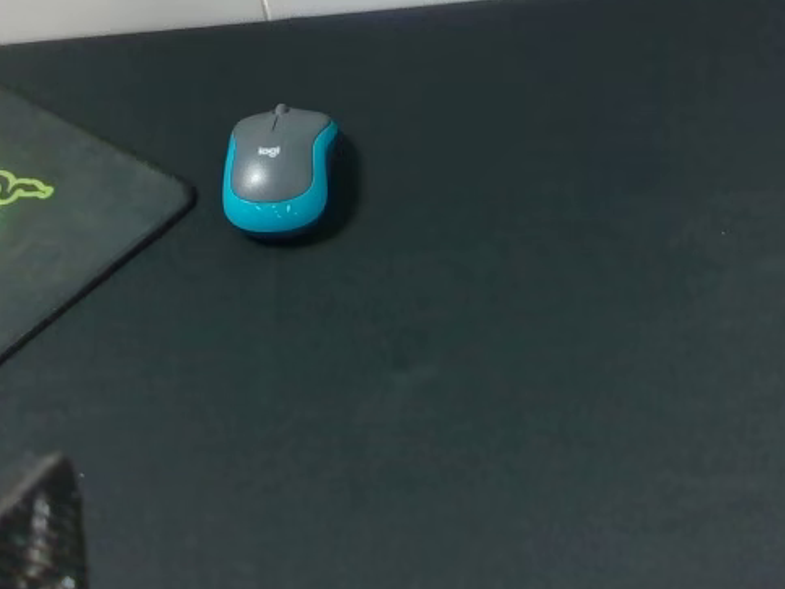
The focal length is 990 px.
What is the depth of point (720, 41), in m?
0.596
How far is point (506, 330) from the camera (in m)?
0.456
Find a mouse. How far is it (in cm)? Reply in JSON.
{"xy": [279, 150], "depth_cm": 50.2}
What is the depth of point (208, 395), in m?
0.444
